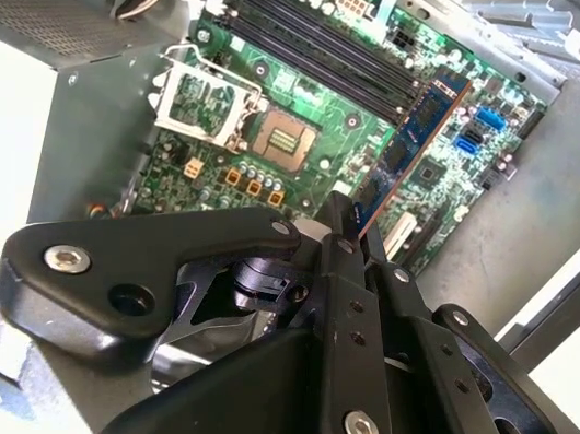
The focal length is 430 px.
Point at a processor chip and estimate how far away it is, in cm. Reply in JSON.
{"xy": [285, 138], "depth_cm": 32.9}
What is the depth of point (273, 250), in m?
0.109
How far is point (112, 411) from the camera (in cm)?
6.4
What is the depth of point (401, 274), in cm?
12.8
